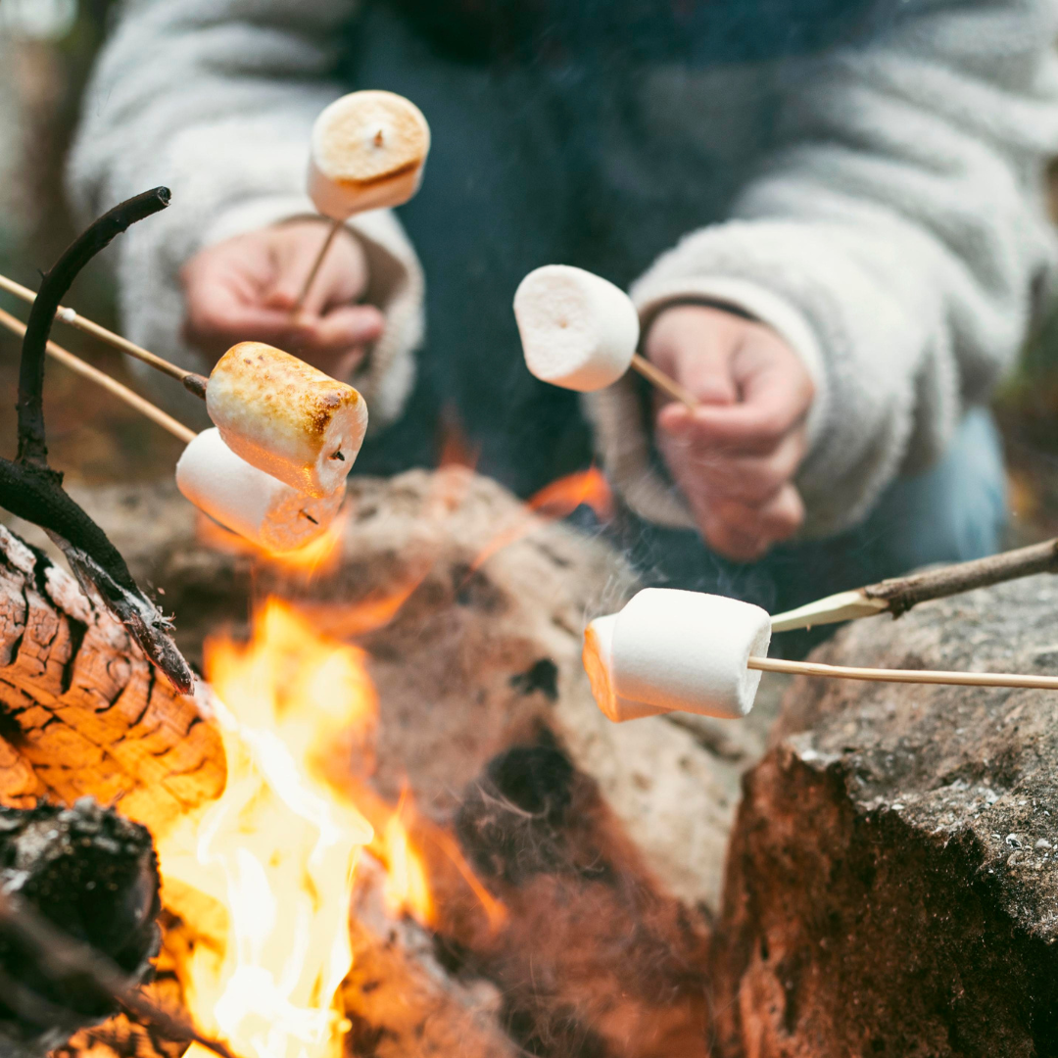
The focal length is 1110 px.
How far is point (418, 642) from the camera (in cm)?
41.3
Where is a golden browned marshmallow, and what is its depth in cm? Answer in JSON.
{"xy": [286, 415], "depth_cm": 24.2}
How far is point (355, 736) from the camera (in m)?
0.400
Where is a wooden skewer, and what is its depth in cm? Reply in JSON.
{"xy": [316, 265], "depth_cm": 34.3}
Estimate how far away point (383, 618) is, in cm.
41.7
